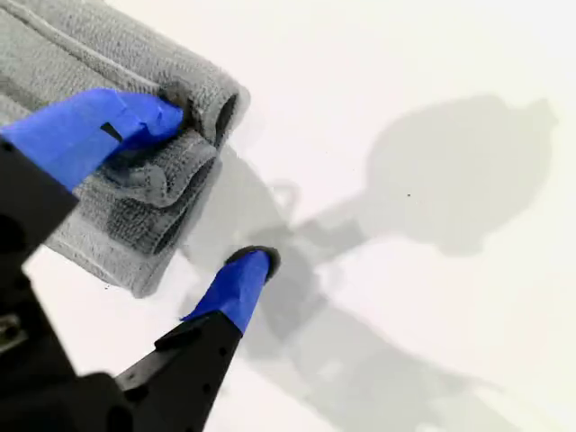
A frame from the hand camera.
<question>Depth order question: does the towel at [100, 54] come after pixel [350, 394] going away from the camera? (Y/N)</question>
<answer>N</answer>
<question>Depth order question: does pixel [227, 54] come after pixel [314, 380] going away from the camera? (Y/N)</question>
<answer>N</answer>
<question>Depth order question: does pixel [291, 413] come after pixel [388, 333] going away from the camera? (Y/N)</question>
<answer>Y</answer>
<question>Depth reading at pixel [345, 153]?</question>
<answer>Somewhere near 15.2 cm.</answer>
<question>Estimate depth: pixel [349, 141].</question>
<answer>It's about 14.9 cm away.</answer>
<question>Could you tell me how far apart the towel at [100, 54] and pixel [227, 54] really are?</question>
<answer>I'd say 4.3 cm.</answer>
